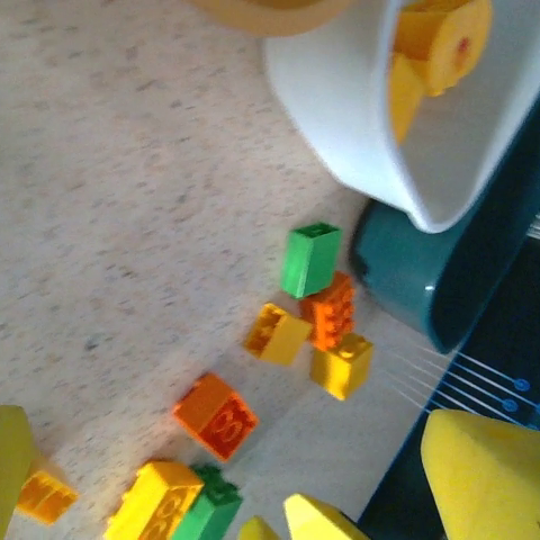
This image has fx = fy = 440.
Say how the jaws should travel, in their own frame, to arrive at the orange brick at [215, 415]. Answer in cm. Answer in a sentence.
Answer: Shift 0.5 centimetres to the left, 10.6 centimetres down and 10.8 centimetres forward.
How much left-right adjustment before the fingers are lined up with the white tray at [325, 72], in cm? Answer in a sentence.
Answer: To be in line with the white tray at [325, 72], the fingertips should slide 3.5 centimetres to the right.
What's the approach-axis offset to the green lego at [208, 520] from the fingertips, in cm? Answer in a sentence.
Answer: Ignoring sideways offset, the green lego at [208, 520] is ahead of the fingertips along the tool axis by 9.3 centimetres.
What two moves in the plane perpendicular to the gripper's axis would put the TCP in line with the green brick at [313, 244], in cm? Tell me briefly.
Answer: Go 4.8 centimetres to the right and 2.6 centimetres down.
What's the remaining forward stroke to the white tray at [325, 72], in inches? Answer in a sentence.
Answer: The forward offset of the white tray at [325, 72] from the gripper's fingertips along the gripper's pointing direction is 4.1 inches.
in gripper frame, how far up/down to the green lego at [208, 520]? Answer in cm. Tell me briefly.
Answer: You'd move 17.4 centimetres down.
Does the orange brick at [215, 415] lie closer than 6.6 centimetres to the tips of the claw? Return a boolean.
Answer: false
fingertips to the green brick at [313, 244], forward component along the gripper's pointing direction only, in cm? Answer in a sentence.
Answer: The axial distance from the jaws to the green brick at [313, 244] is 15.8 centimetres.
